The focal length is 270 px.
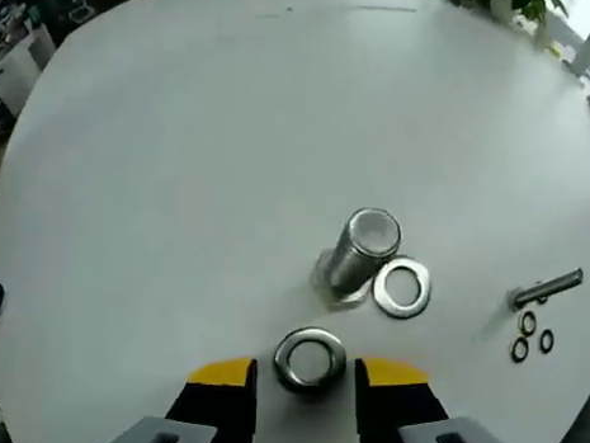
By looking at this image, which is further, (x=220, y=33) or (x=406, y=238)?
(x=220, y=33)

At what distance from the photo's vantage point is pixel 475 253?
0.149 m

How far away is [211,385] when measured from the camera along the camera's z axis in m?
0.076

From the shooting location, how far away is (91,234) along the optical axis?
0.155m

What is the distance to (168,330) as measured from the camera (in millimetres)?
129

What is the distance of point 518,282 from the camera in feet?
0.456

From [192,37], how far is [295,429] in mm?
414

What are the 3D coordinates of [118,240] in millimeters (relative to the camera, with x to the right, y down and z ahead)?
(-119, 11, 153)

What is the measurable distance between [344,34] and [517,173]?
0.815 feet

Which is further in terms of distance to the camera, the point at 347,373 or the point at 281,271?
the point at 281,271

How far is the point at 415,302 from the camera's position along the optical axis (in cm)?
13.6

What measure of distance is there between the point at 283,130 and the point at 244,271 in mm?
106

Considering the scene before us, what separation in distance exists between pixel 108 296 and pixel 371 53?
328 millimetres

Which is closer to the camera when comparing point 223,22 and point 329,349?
point 329,349

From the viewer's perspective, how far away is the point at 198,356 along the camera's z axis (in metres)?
0.124

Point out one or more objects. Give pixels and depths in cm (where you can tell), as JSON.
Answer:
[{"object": "thick metal ring", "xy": [310, 357]}, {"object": "white table", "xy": [196, 160], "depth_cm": 17.9}, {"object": "flat washer", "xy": [400, 287], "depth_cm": 14.1}, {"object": "upright stud", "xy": [360, 249], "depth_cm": 8.1}, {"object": "bolt", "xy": [547, 290]}]

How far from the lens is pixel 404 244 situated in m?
0.152

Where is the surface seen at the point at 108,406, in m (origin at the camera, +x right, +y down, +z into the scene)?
(-0.117, 0.111, 0.105)
